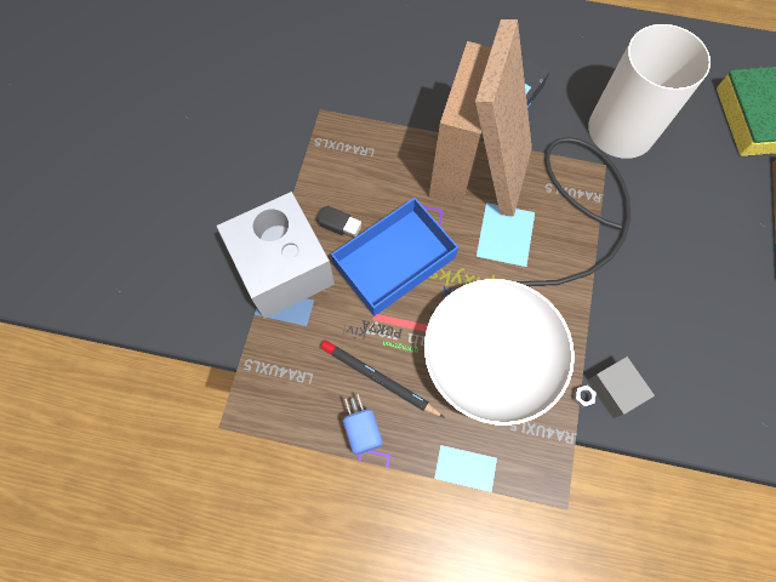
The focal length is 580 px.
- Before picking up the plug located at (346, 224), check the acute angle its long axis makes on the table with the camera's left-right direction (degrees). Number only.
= 24
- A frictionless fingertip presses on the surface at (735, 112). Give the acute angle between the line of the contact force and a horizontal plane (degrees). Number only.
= 1
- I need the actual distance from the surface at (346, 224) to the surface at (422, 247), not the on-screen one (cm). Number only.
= 9.0
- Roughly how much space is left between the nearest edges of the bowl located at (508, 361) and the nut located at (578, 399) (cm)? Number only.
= 2.8
